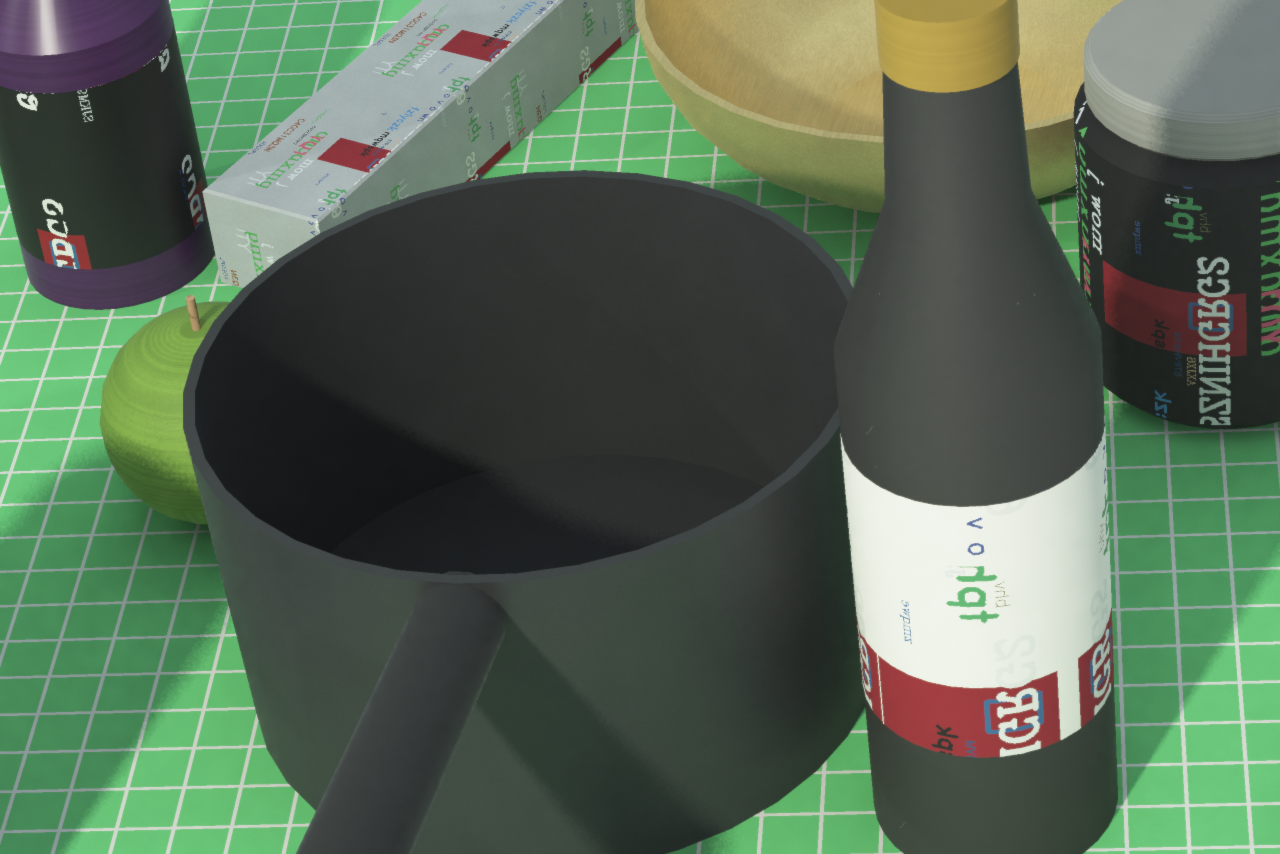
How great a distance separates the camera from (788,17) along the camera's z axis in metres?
1.198

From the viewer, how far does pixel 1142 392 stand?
1.030 metres

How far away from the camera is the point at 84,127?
109.6 centimetres

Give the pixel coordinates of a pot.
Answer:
(529,451)

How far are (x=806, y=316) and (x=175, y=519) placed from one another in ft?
0.645

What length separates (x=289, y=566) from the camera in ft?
2.903

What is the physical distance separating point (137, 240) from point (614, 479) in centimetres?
18.1

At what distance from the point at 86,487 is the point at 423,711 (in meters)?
0.275

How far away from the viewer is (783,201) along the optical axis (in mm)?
1144

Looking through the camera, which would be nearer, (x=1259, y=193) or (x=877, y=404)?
(x=877, y=404)

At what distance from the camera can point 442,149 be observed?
114.7 centimetres

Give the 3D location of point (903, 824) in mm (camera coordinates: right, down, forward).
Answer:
(63, 96, 907)

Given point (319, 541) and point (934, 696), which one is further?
point (319, 541)

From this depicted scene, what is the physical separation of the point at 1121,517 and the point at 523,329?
169 mm

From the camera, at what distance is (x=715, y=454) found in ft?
3.389

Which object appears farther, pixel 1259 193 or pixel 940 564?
pixel 1259 193

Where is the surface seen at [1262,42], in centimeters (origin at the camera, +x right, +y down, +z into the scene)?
(16.4, -10.2, 99.5)

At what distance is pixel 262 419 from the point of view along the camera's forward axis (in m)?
0.982
